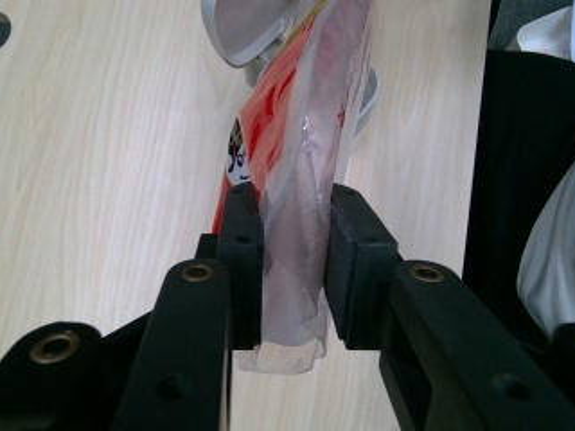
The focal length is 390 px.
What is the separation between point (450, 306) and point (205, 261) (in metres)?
0.047

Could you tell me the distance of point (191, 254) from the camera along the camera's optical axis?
1.169 feet

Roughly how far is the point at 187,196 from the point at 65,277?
0.458 feet

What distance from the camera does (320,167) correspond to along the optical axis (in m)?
0.097

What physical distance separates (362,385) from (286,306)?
0.269 meters

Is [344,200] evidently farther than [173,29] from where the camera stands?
No

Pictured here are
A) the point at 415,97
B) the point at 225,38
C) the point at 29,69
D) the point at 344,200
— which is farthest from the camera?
the point at 29,69

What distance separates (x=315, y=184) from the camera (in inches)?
3.81

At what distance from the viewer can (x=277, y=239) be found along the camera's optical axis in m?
0.097

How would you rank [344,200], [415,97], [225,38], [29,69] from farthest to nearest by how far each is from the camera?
[29,69]
[415,97]
[225,38]
[344,200]

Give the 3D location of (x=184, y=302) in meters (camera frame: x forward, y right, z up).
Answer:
(0.068, -0.018, -0.015)

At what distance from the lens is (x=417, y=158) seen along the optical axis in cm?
36.3

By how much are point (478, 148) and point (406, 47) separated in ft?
0.481

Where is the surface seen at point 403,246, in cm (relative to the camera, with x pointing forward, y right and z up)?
(35.0, 10.2, -2.8)

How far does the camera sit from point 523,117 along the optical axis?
1.446 ft

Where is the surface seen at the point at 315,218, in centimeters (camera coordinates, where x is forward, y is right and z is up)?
(9.7, 0.7, -0.1)

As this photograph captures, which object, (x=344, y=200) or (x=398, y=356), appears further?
(x=344, y=200)

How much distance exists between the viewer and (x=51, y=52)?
1.308 ft

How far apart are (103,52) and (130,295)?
9.94 inches

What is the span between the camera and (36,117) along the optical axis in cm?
38.6

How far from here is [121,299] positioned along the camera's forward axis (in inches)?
13.85

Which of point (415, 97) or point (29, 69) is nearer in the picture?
point (415, 97)

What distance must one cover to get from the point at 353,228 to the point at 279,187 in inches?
0.82
